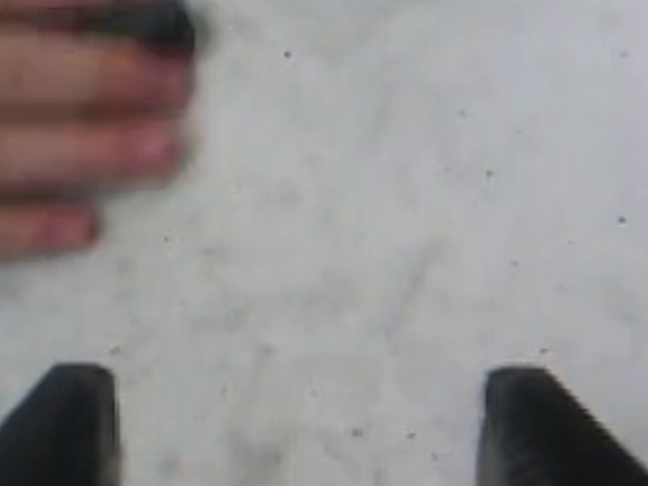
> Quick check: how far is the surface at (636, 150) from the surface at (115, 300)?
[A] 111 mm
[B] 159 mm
B
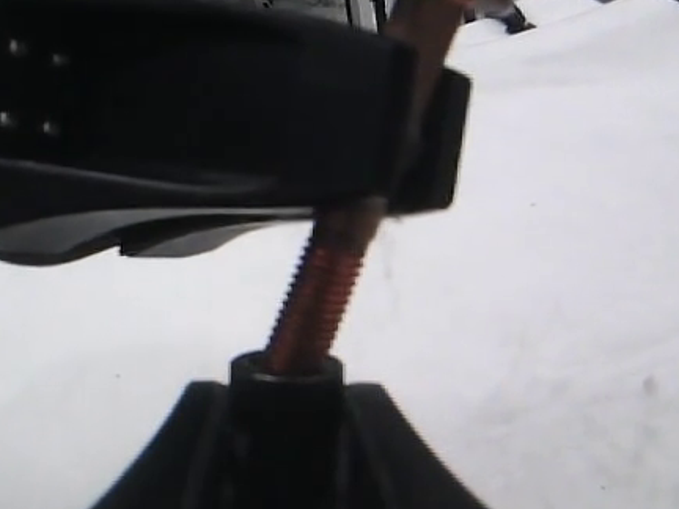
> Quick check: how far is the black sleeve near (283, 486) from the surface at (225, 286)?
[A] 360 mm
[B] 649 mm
A
